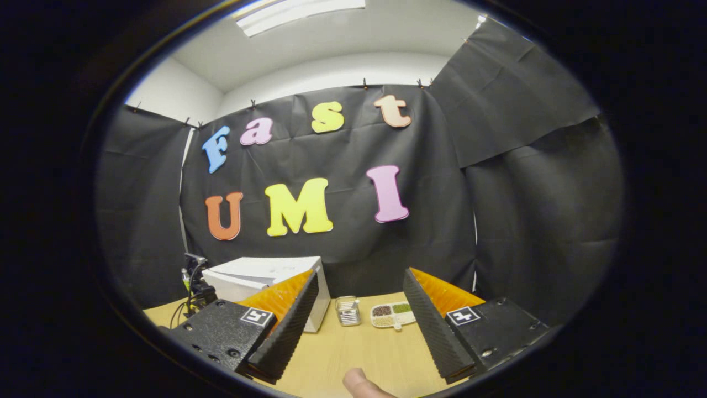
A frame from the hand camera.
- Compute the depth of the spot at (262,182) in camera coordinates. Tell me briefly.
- I'd estimate 35.5 inches.
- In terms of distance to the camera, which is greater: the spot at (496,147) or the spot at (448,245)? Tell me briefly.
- the spot at (448,245)
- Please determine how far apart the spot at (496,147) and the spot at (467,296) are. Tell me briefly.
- 31.6 inches
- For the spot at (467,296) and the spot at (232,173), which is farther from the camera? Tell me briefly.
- The spot at (232,173) is further.
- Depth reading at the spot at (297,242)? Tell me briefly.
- Around 33.9 inches.
